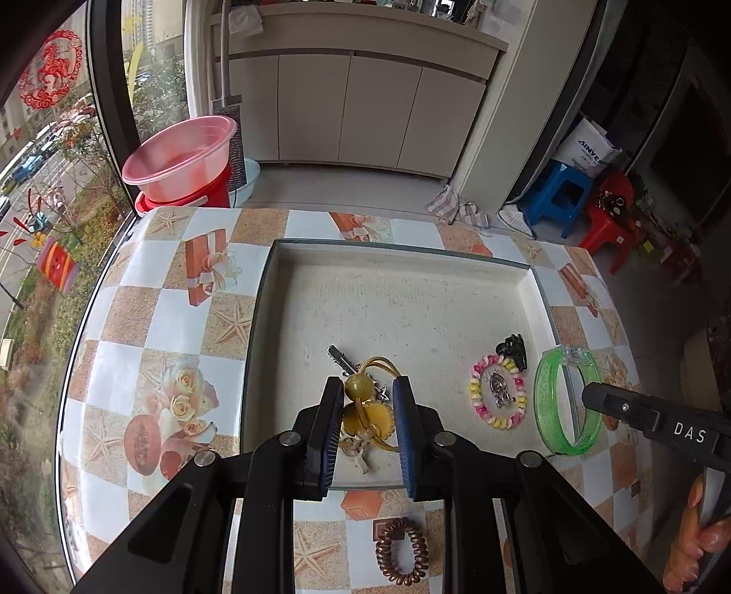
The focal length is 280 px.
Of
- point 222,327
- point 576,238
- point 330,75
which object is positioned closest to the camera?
point 222,327

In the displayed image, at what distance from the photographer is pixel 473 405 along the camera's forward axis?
231 mm

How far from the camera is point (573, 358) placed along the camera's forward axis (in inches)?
5.58

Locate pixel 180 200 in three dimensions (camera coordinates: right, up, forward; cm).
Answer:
(-54.1, 32.1, 63.1)

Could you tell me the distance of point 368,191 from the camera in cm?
125.6

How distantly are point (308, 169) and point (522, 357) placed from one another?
1.37 meters

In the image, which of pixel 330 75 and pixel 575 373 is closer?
pixel 575 373

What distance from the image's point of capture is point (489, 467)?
2.56 inches

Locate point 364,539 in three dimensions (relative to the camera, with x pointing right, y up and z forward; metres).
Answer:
(-0.003, -0.175, 0.166)

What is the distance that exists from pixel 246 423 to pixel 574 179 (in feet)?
5.50

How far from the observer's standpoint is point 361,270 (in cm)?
29.0

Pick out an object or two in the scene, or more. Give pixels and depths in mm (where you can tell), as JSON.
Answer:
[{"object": "pink basin", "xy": [181, 155], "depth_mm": 731}, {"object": "table", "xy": [151, 320], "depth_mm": 216}, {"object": "silver clip", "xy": [340, 357], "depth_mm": 226}, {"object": "yellow hair tie", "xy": [368, 406]}, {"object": "tray", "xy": [411, 292], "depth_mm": 285}, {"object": "brown coil hair tie", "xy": [402, 551]}]

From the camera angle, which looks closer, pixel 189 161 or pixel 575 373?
pixel 575 373

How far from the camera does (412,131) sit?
108.4cm

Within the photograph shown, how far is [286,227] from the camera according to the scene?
1.024 feet

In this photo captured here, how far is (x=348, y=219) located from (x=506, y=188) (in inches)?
48.08

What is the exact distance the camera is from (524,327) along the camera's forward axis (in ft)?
0.94

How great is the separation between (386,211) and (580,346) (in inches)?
41.51
